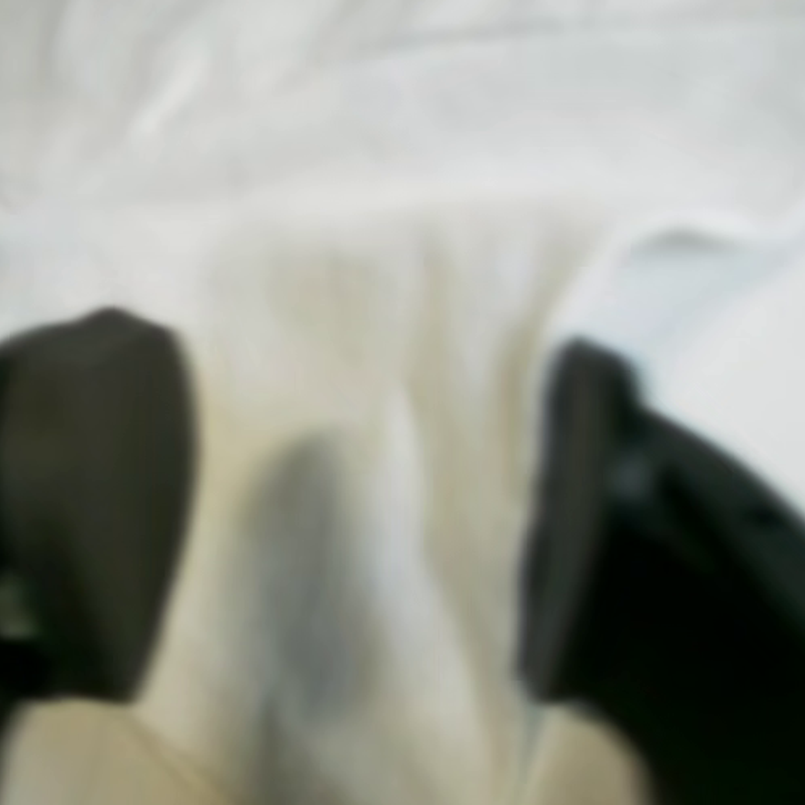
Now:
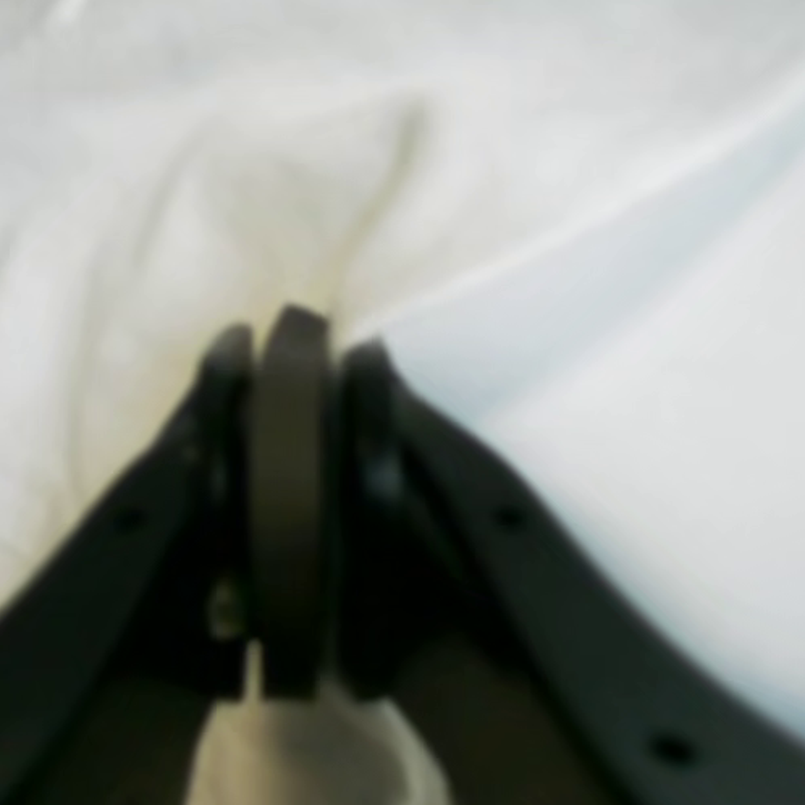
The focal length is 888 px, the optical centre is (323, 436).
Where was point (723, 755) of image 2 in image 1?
on the gripper
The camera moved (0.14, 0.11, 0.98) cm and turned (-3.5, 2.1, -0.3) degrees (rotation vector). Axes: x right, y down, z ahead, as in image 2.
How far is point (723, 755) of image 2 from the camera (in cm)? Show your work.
Match in image 1: it moves with the camera, so can't triangulate
Depth by eye ≈ 5.8 cm
